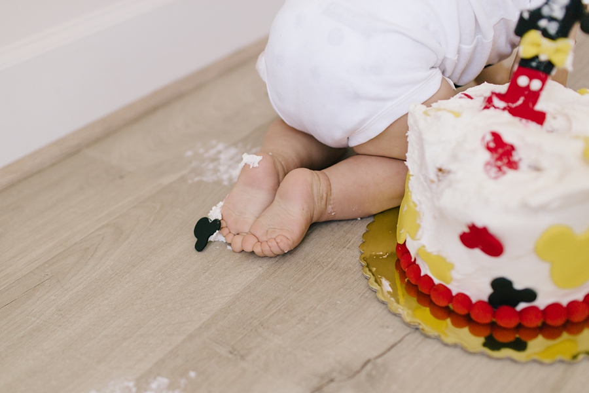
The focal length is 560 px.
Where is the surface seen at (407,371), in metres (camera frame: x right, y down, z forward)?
(0.12, 0.19, 0.62)

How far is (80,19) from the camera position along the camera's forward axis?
44.5 inches

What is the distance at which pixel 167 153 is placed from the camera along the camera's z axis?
3.63 feet

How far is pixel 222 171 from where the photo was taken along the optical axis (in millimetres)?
1021

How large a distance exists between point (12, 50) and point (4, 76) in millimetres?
54

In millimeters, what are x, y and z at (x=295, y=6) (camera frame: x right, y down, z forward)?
(1, -269, 792)

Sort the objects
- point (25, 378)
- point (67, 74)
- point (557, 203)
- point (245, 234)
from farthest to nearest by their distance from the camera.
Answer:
point (67, 74), point (245, 234), point (25, 378), point (557, 203)

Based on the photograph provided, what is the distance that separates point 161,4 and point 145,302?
0.75 metres

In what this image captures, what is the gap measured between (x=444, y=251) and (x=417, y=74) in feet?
0.80

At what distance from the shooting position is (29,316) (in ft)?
2.50

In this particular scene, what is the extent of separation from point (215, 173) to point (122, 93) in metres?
0.35

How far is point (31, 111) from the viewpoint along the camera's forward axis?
1.07m

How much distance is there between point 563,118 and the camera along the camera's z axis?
25.0 inches

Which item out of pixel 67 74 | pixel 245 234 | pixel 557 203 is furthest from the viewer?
pixel 67 74

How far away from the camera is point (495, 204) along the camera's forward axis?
0.58 m

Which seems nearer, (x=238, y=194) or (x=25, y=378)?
(x=25, y=378)

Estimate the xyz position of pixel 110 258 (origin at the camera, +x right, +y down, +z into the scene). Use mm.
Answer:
(-279, 94, 847)

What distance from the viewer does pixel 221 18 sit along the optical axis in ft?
4.47

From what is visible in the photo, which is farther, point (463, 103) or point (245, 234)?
point (245, 234)

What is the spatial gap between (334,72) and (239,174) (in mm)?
232

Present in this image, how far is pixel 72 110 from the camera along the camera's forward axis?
114 centimetres

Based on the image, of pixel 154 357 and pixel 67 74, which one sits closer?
pixel 154 357

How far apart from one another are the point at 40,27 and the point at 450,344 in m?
0.94
